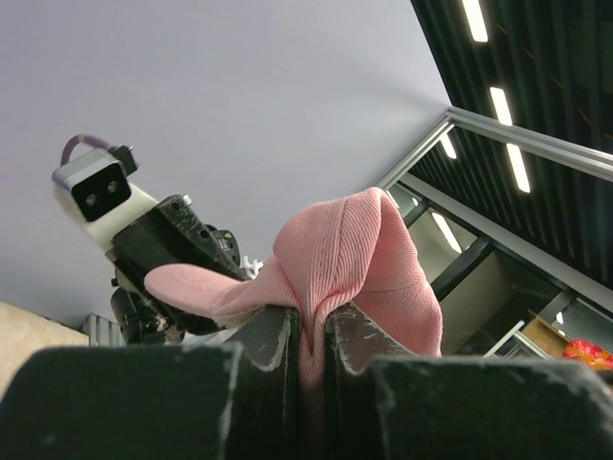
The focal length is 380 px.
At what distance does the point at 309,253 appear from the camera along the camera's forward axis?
0.329 ft

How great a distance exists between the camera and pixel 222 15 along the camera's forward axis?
63.1cm

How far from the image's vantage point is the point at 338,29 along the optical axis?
731 mm

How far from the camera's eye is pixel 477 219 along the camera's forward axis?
5.38 meters

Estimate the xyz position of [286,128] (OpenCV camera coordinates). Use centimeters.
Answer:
(-5.2, -21.4, 78.8)

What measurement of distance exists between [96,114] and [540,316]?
15.684ft

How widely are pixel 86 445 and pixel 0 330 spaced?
75.2cm

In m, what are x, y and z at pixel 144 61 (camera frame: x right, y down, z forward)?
(-0.277, -0.279, 0.613)

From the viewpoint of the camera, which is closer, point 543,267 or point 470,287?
point 543,267

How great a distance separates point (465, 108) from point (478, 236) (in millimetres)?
2326

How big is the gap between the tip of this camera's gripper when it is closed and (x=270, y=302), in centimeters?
4.7

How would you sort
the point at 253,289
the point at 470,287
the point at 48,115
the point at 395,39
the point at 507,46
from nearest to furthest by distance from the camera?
the point at 253,289 < the point at 48,115 < the point at 395,39 < the point at 507,46 < the point at 470,287

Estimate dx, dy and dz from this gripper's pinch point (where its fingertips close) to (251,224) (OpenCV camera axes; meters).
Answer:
(-0.139, -0.033, 0.715)

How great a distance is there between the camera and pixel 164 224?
0.958ft

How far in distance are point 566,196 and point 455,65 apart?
1753 mm

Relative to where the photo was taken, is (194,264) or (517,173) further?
(517,173)

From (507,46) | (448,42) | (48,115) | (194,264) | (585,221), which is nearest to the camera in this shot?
(194,264)

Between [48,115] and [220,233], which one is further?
[48,115]

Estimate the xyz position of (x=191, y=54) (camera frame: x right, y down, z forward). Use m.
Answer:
(-0.207, -0.303, 0.638)

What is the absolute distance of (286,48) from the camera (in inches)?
27.74

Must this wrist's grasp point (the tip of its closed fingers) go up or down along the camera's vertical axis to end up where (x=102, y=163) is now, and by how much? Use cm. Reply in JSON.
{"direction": "up", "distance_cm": 6.9}

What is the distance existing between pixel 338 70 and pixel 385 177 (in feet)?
1.03

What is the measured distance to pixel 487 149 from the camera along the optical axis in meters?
4.16

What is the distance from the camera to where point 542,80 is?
261.3cm

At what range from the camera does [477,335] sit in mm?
4600

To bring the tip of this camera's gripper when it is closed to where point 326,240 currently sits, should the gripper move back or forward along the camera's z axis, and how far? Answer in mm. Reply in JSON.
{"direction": "back", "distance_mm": 48}

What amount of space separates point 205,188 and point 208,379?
2.536 ft
